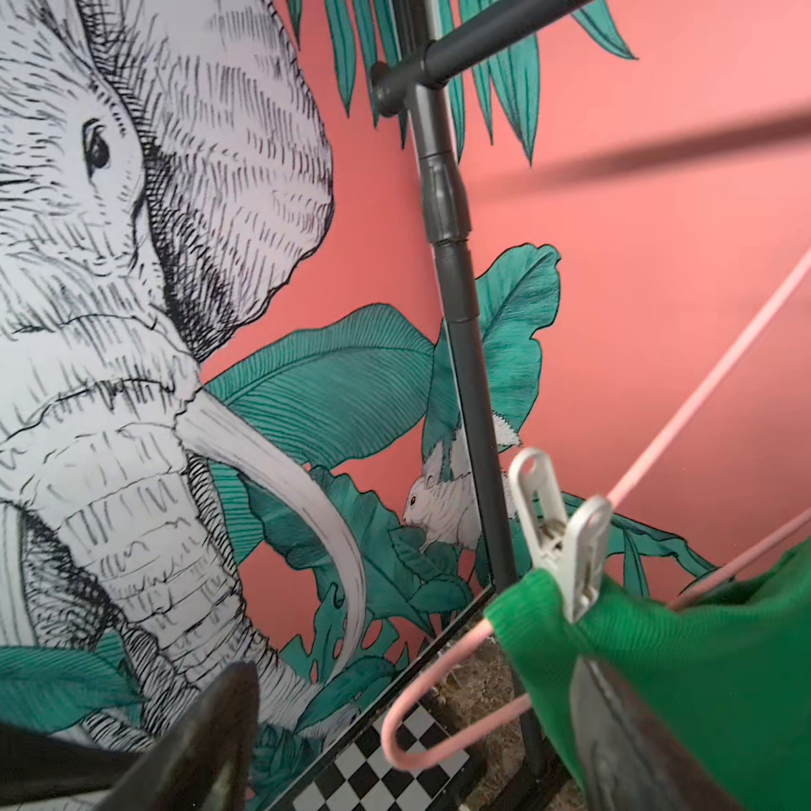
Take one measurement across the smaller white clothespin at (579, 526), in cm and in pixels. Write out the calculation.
Real size ~ 2.5 cm
Endpoints: (526, 543), (611, 516)
Size in pixels = sqrt((611 - 526)**2 + (543 - 516)**2) = 89 px
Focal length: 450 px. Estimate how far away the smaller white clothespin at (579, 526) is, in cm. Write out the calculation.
Distance = focal length * real size / size in pixels = 450 * 2.5 / 89 = 12.6 cm
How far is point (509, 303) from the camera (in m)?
0.656
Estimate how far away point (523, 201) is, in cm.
58.4
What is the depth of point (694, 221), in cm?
45.9
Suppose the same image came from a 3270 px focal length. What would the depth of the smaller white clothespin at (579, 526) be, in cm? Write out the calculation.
Distance = focal length * real size / size in pixels = 3270 * 2.5 / 89 = 91.9 cm
